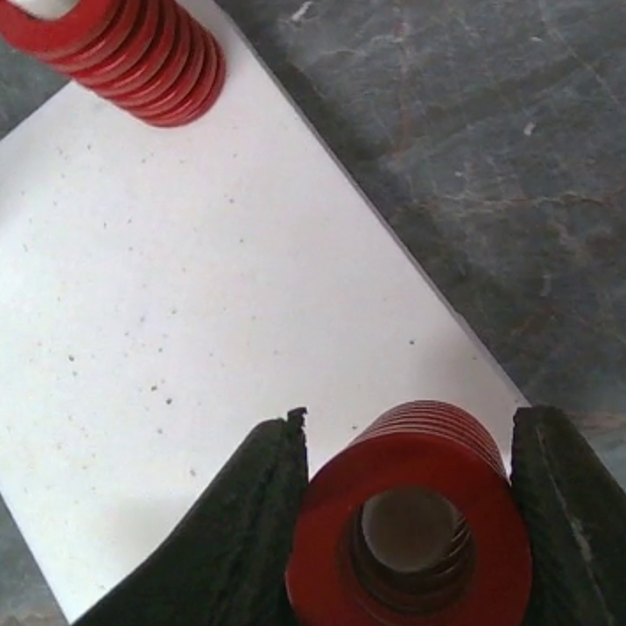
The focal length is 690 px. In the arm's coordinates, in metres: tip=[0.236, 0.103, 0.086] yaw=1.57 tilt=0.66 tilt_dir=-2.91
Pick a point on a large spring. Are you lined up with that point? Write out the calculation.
Large spring: at (485, 536)
Spot straight below the gripper: (394, 451)
Error right in the picture: about 0.013 m
Error up in the picture: about -0.006 m
Picture right, in the arm's axes = (cos(yaw), sin(yaw)) = (cos(1.57), sin(1.57)) = (0.001, 1.000)
Picture up, in the arm's axes = (-sin(yaw), cos(yaw)) = (-1.000, 0.001)
Move = error right * picture right + error up * picture up = 0.013 * (0.001, 1.000) + (-0.006) * (-1.000, 0.001) = (0.006, 0.013) m
Goal = tip + move = (0.236, 0.103) + (0.006, 0.013) = (0.242, 0.116) m
Length of the move = sqrt(0.006^2 + 0.013^2) = 0.014 m
Lined up (within 0.02 m)? 0.014 < 0.02, so yes
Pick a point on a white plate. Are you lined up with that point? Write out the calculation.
White plate: at (182, 378)
Spot straight below the gripper: (394, 451)
Error right in the picture: about -0.066 m
Error up in the picture: about 0.006 m
Picture right, in the arm's axes = (cos(yaw), sin(yaw)) = (cos(1.57), sin(1.57)) = (0.001, 1.000)
Picture up, in the arm's axes = (-sin(yaw), cos(yaw)) = (-1.000, 0.001)
Move = error right * picture right + error up * picture up = -0.066 * (0.001, 1.000) + 0.006 * (-1.000, 0.001) = (-0.006, -0.066) m
Goal = tip + move = (0.236, 0.103) + (-0.006, -0.066) = (0.230, 0.037) m
Length of the move = sqrt((-0.006)^2 + (-0.066)^2) = 0.066 m
Lined up (within 0.02 m)? 0.066 >= 0.02, so no
